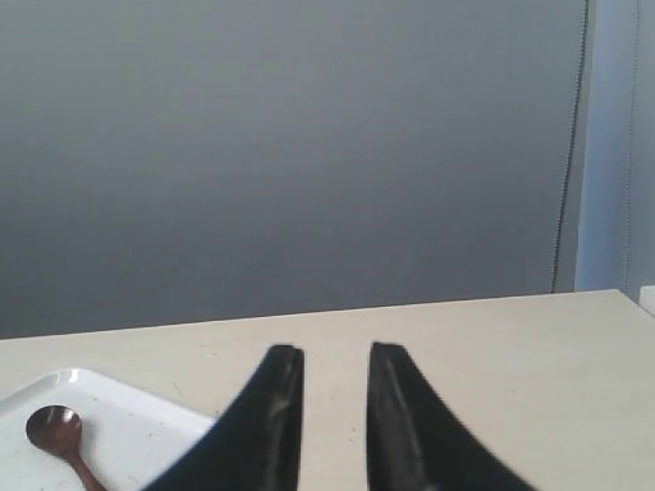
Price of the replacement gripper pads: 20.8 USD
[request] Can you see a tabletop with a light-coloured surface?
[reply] Yes, there is a light-coloured tabletop in view.
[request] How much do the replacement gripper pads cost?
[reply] The replacement gripper pads cost 20.8 USD.
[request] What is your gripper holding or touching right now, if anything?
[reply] My gripper doesn't appear to be holding anything.
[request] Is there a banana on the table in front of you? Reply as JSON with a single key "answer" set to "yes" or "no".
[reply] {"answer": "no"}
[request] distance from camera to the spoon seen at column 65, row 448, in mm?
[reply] 504 mm
